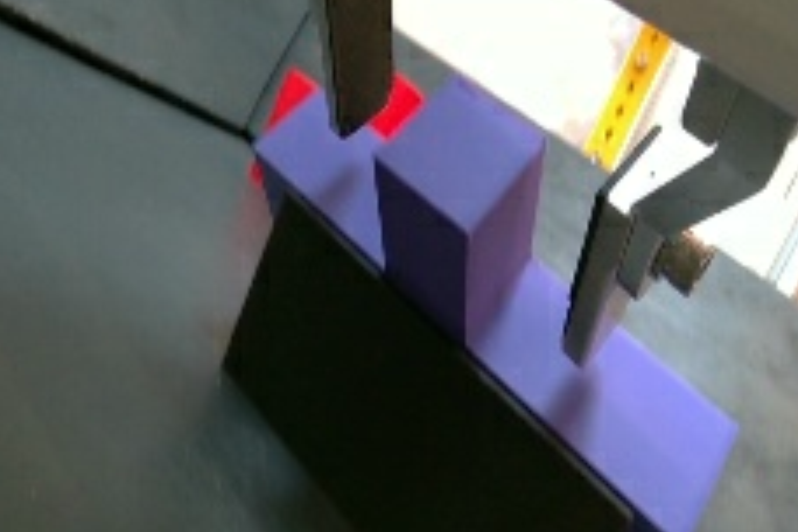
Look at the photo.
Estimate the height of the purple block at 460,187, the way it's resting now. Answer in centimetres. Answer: 9.2cm
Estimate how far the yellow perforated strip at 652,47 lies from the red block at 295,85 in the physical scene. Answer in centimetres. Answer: 34.0cm
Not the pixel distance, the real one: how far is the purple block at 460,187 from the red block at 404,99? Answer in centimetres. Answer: 25.0cm
